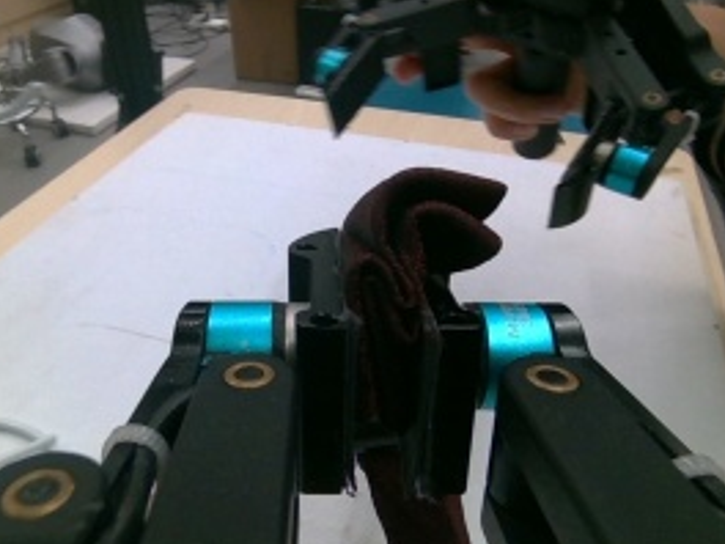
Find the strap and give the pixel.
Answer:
(410, 234)

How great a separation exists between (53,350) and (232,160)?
26.5 cm

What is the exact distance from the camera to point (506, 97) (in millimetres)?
285

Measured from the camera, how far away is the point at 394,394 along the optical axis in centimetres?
9.4

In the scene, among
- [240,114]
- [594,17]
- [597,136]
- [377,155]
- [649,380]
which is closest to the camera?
[597,136]

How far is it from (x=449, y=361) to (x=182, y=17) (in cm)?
344.6

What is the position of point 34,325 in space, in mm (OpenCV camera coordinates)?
(-221, 36, 382)

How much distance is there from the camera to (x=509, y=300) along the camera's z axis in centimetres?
42.3

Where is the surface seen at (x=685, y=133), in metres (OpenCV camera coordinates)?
(0.104, -0.045, 0.202)

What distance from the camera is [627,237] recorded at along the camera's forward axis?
486 millimetres

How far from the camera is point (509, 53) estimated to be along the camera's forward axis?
28.6 centimetres

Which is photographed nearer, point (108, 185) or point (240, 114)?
point (108, 185)

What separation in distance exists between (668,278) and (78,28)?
2.267m

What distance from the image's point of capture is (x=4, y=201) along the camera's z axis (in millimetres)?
1679

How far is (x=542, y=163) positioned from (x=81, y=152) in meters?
1.783

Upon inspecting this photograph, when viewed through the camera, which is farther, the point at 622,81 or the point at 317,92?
the point at 317,92

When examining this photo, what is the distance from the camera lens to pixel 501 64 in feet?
0.940

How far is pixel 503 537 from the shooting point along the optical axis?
7.8cm
